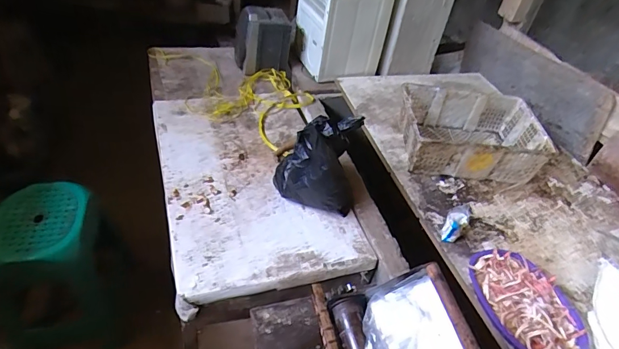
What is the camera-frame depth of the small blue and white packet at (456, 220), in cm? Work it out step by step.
Opposite edges: (464, 203), (449, 242)
Actual size parallel to the image plane ≈ 12.5 cm
Size in pixels = √((464 - 449)² + (242 - 203)²) = 42 px
Focal length ≈ 410 px
Depth = focal length · actual size / size in pixels = 410 · 12.5 / 42 = 122.0 cm
